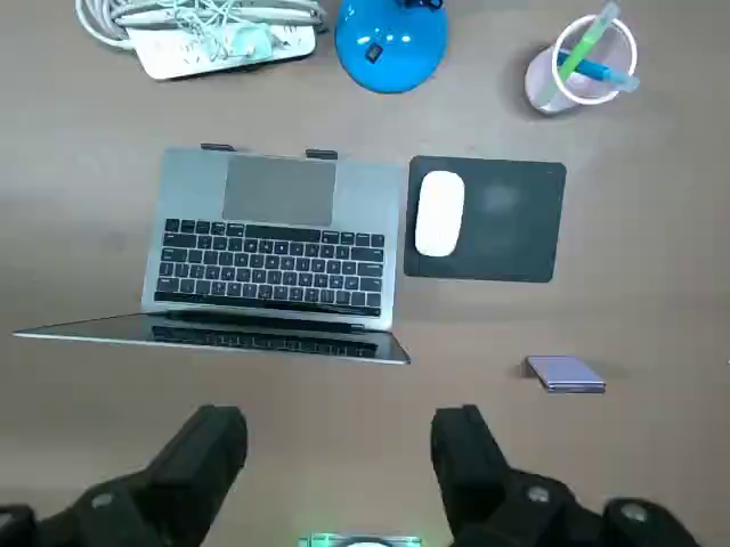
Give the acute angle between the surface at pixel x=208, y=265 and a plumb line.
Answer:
70 deg
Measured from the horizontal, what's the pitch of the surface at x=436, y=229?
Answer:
6 deg
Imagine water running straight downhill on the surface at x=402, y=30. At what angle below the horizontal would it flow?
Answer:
12 deg
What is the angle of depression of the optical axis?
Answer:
79 deg
